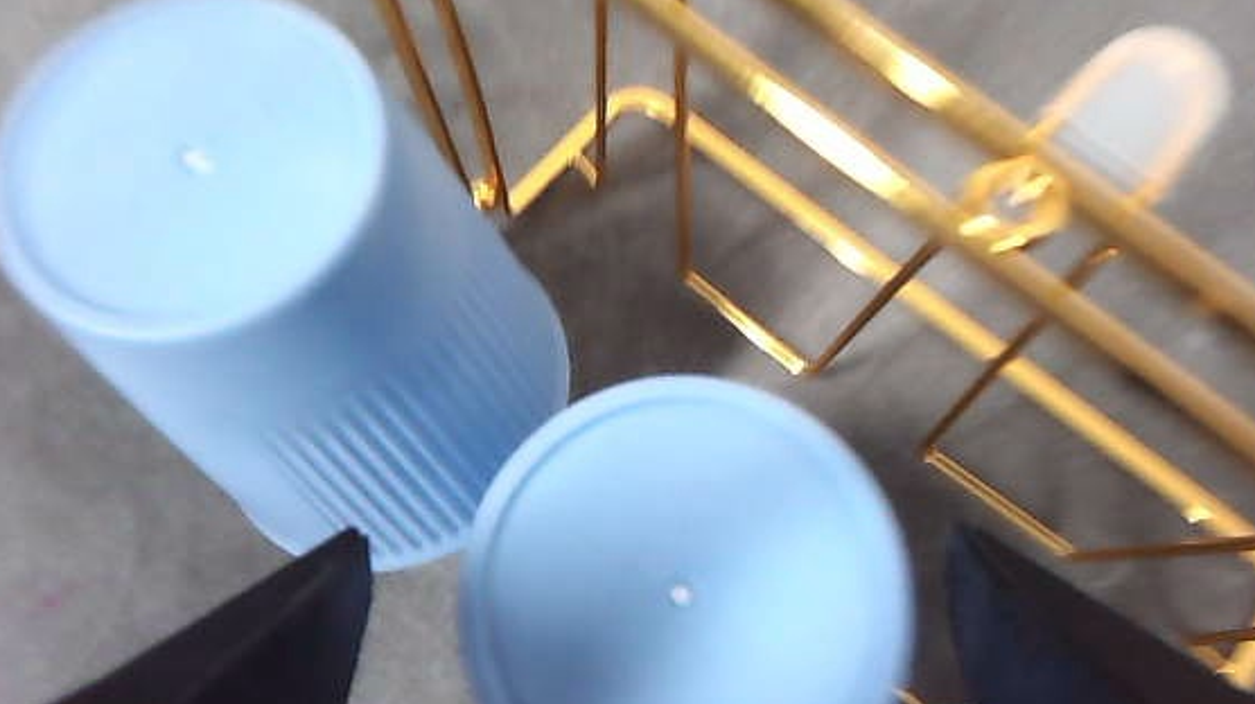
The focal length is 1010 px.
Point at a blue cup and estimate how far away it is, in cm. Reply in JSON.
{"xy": [256, 244], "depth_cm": 13.7}
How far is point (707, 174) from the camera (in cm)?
30.4
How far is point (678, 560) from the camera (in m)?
0.13
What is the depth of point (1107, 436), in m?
0.28
